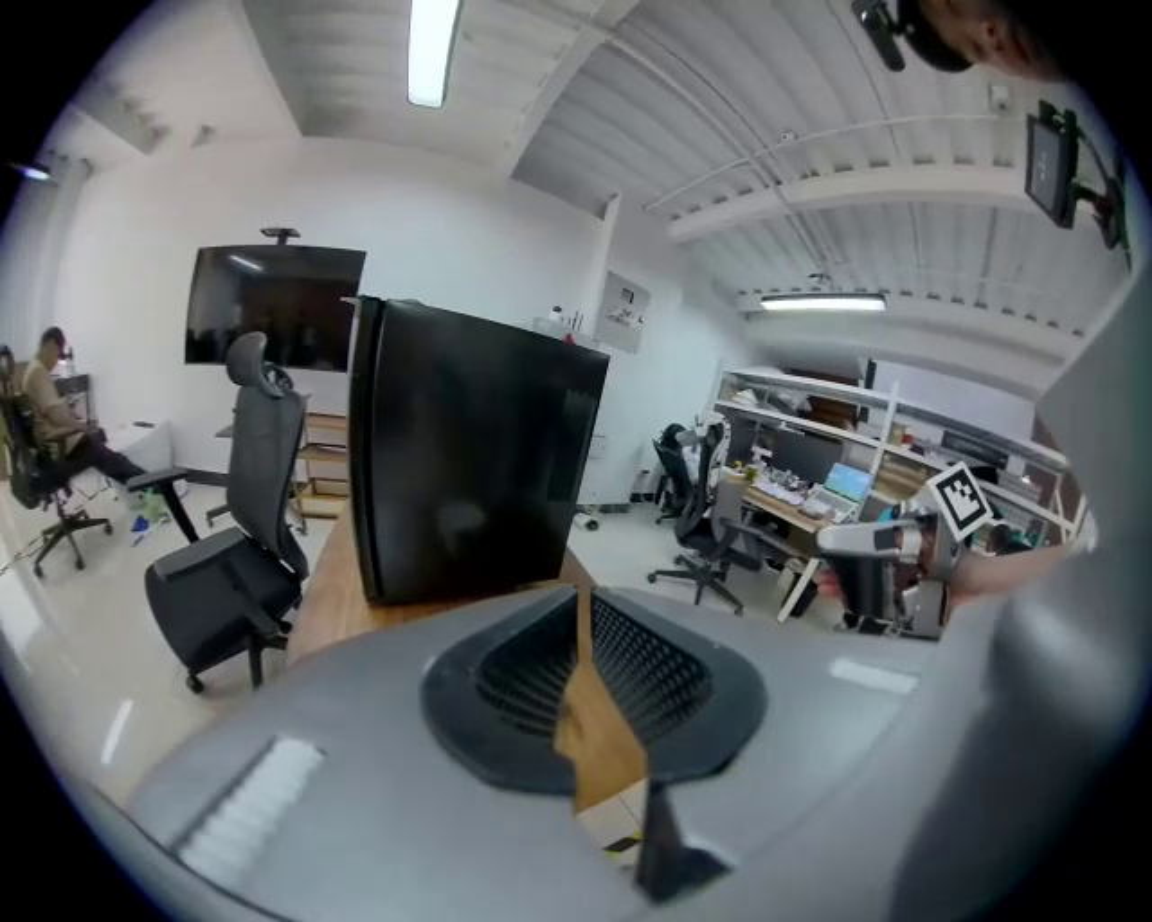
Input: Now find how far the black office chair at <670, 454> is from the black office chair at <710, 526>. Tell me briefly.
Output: Best guess: 38 in.
